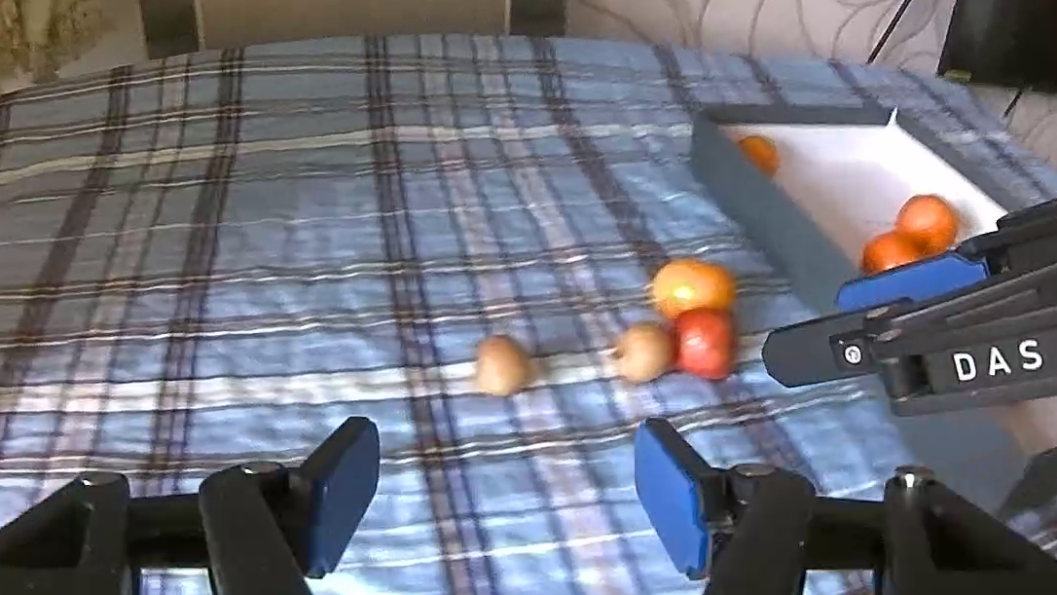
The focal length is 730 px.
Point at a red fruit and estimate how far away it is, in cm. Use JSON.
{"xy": [707, 336], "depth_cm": 29.7}
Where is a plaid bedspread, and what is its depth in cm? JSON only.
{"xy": [177, 266], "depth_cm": 35.3}
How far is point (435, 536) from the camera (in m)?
0.231
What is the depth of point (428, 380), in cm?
30.1
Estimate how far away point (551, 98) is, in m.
0.526
